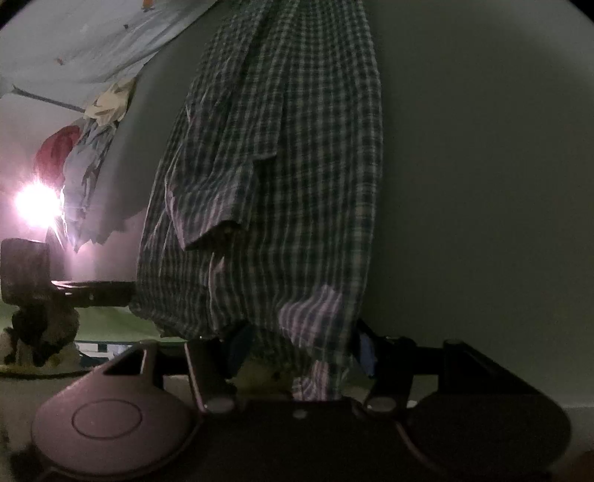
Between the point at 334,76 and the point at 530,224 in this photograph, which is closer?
the point at 530,224

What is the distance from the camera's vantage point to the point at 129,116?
22.90 inches

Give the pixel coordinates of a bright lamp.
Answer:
[35,204]

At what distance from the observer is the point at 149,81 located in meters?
0.581

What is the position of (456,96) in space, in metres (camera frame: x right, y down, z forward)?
(0.125, -0.129, 0.171)

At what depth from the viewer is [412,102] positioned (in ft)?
0.629

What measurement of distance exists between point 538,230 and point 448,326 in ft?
0.293

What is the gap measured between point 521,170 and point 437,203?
7.0 cm

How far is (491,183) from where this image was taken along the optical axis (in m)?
0.150

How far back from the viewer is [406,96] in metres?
0.195

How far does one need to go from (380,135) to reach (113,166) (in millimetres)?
640

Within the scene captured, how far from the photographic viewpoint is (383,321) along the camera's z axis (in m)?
0.179

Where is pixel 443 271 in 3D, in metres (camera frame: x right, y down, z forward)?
(0.091, 0.010, 0.163)

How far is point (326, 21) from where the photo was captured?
0.260 meters

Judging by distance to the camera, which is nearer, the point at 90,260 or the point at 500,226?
the point at 500,226

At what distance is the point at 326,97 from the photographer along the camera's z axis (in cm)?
21.6

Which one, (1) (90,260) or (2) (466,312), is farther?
(1) (90,260)

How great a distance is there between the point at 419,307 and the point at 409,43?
253mm
